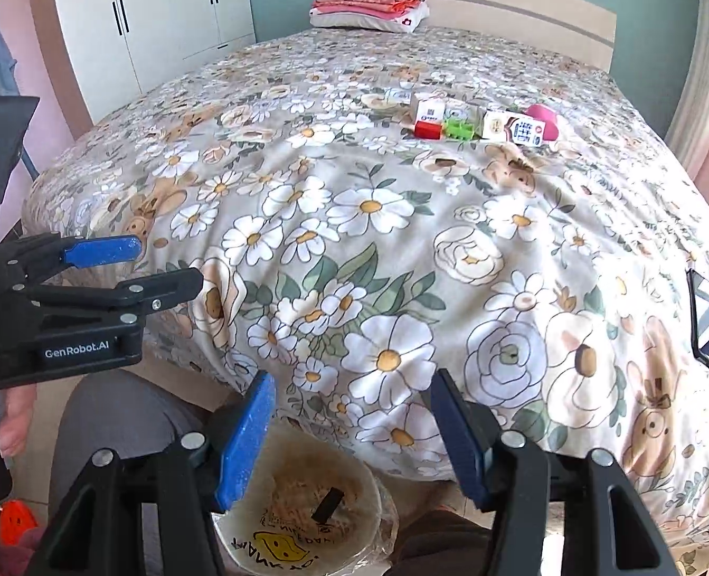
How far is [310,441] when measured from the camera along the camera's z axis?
519 millimetres

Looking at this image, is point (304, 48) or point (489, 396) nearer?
point (489, 396)

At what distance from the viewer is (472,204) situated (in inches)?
12.60

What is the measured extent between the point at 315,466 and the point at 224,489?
609 mm

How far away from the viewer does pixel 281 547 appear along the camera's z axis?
407 mm

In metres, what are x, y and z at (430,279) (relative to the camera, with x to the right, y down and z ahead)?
(0.060, -0.007, 0.253)

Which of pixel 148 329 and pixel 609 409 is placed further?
pixel 148 329

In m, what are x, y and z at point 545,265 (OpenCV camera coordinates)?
(0.168, -0.021, 0.249)

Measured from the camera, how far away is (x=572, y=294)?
23.2 cm

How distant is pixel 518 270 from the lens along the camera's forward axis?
0.802 feet

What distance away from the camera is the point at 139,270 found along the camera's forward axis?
0.32 meters

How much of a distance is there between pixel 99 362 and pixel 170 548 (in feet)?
0.29

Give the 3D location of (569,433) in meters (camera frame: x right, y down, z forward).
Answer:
(0.159, 0.105, 0.182)

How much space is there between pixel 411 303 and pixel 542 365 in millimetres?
111

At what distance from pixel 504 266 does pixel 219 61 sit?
4.647ft

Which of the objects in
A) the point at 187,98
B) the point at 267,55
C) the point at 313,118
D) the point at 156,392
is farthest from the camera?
the point at 267,55

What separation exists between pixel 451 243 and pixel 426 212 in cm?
4.8

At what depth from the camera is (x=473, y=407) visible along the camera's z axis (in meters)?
0.09

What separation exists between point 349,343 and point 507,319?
0.397 feet

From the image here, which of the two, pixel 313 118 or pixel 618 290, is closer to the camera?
pixel 618 290

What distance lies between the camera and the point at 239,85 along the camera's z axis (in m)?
0.72

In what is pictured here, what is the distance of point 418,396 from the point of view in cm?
22.6

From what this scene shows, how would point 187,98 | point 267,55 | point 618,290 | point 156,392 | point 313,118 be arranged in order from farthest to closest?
point 267,55, point 187,98, point 313,118, point 156,392, point 618,290
